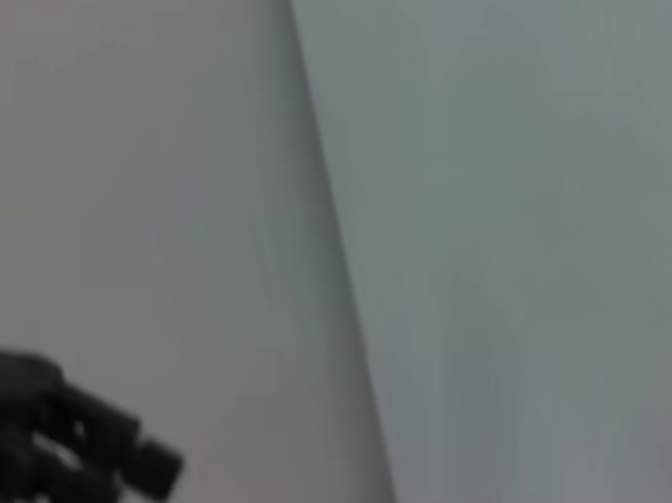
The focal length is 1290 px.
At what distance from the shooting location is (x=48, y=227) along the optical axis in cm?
86.6

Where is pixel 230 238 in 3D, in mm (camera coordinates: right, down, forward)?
(-75, -9, 933)

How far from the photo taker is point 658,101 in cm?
58.7

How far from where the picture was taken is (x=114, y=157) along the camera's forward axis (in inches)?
35.01

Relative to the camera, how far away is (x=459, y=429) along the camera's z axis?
84.2 cm

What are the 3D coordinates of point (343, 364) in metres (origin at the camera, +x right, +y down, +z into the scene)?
(0.006, 0.084, 0.970)

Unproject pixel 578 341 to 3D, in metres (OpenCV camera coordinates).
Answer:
(0.131, 0.049, 0.693)

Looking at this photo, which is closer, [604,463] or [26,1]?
[604,463]

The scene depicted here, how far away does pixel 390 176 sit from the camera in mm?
844

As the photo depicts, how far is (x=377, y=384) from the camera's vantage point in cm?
93.8

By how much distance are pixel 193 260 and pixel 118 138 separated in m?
0.100

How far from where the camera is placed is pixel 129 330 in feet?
2.939

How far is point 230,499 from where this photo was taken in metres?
0.930

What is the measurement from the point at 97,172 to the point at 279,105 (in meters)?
0.145

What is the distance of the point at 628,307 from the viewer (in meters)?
0.645

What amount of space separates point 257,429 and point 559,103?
38.7 cm

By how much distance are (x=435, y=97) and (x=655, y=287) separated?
0.678 feet

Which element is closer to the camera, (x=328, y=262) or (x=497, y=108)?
(x=497, y=108)

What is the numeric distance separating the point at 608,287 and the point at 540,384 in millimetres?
103

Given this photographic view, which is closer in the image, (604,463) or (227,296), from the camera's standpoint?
(604,463)

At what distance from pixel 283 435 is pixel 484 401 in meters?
0.201
